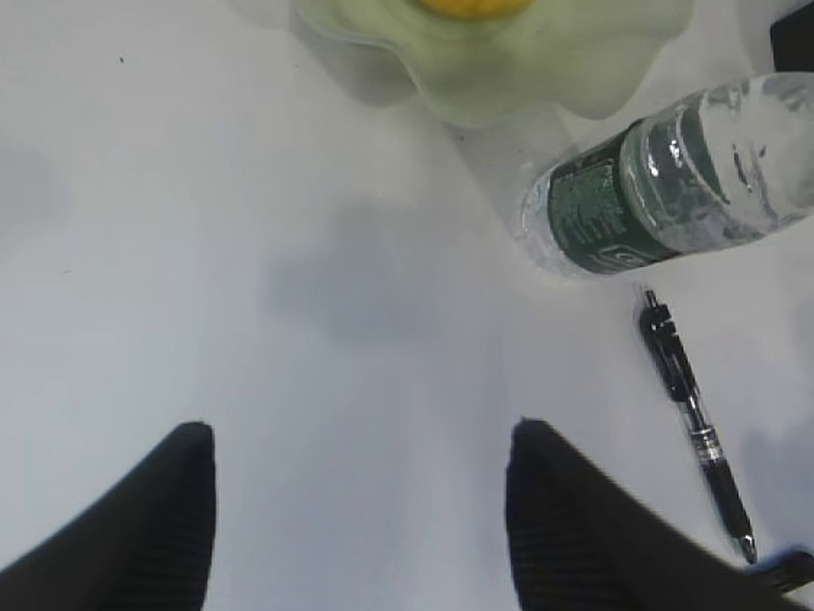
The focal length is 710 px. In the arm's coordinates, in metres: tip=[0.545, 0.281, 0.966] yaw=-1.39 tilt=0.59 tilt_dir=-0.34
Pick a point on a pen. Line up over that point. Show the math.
Pen: pixel (658, 327)
Where the gripper would land: (212, 420)
Error right in the picture ≈ 0.223 m
Error up in the picture ≈ 0.048 m
Picture right, in the arm's axes = (cos(yaw), sin(yaw)) = (cos(-1.39), sin(-1.39)) = (0.180, -0.984)
Picture up, in the arm's axes = (-sin(yaw), cos(yaw)) = (0.984, 0.180)
Move = error right · picture right + error up · picture up = 0.223 · (0.180, -0.984) + 0.048 · (0.984, 0.180) = (0.087, -0.211) m
Target = tip + move = (0.545, 0.281) + (0.087, -0.211) = (0.632, 0.070) m
Distance to move = √(0.087² + (-0.211)²) = 0.228 m
Already lined up (within 0.02 m)? 0.228 ≥ 0.02, so no
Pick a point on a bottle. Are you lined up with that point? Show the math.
Bottle: pixel (713, 174)
Where the gripper would land: (212, 420)
Error right in the picture ≈ 0.157 m
Error up in the picture ≈ 0.091 m
Picture right, in the arm's axes = (cos(yaw), sin(yaw)) = (cos(-1.39), sin(-1.39)) = (0.180, -0.984)
Picture up, in the arm's axes = (-sin(yaw), cos(yaw)) = (0.984, 0.180)
Move = error right · picture right + error up · picture up = 0.157 · (0.180, -0.984) + 0.091 · (0.984, 0.180) = (0.118, -0.138) m
Target = tip + move = (0.545, 0.281) + (0.118, -0.138) = (0.663, 0.143) m
Distance to move = √(0.118² + (-0.138)²) = 0.182 m
Lined up (within 0.02 m)? 0.182 ≥ 0.02, so no
